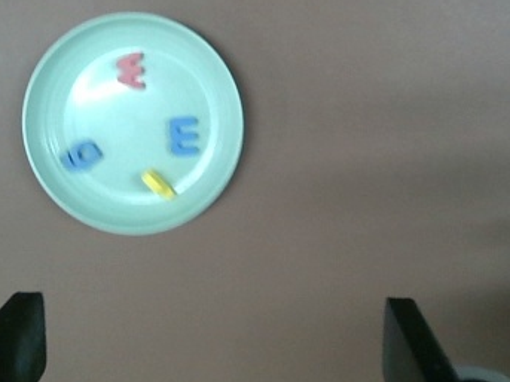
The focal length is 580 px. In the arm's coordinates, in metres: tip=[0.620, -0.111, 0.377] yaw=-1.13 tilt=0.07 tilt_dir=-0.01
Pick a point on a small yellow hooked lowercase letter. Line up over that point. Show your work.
Small yellow hooked lowercase letter: at (156, 183)
Spot straight below the gripper: (229, 167)
Gap right in the image ~ -0.068 m
Gap up in the image ~ -0.015 m
Image right, in the arm's axes = (cos(yaw), sin(yaw)) = (cos(-1.13), sin(-1.13)) = (0.427, -0.904)
Image up, in the arm's axes = (-sin(yaw), cos(yaw)) = (0.904, 0.427)
Move = gap right * image right + gap up * image up = -0.068 * (0.427, -0.904) + (-0.015) * (0.904, 0.427) = (-0.043, 0.055) m
New position = tip + move = (0.620, -0.111) + (-0.043, 0.055) = (0.577, -0.056) m
Length of the move = sqrt((-0.043)**2 + 0.055**2) = 0.070 m
Lined up to begin with (within 0.02 m)? 0.070 >= 0.02, so no
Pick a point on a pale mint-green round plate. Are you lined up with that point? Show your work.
Pale mint-green round plate: at (134, 122)
Spot straight below the gripper: (229, 167)
Gap right in the image ~ -0.089 m
Gap up in the image ~ 0.041 m
Image right, in the arm's axes = (cos(yaw), sin(yaw)) = (cos(-1.13), sin(-1.13)) = (0.427, -0.904)
Image up, in the arm's axes = (-sin(yaw), cos(yaw)) = (0.904, 0.427)
Move = gap right * image right + gap up * image up = -0.089 * (0.427, -0.904) + 0.041 * (0.904, 0.427) = (-0.001, 0.098) m
New position = tip + move = (0.620, -0.111) + (-0.001, 0.098) = (0.619, -0.013) m
Length of the move = sqrt((-0.001)**2 + 0.098**2) = 0.098 m
Lined up (within 0.02 m)? 0.098 >= 0.02, so no
